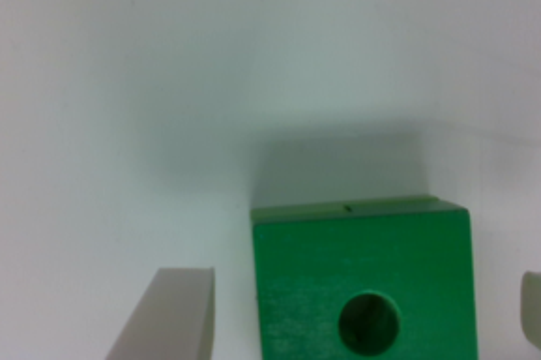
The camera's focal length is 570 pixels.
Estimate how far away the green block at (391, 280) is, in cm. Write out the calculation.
True size ≈ 5.9 cm
Opposite edges: (258, 288), (473, 276)
Size in pixels = √((473 − 258)² + (288 − 276)²) = 215 px
Depth = focal length × true size ÷ size in pixels = 570 × 5.9 ÷ 215 = 15.6 cm
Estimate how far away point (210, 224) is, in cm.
18.5
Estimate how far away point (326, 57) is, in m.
0.183
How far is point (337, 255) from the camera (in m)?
0.158
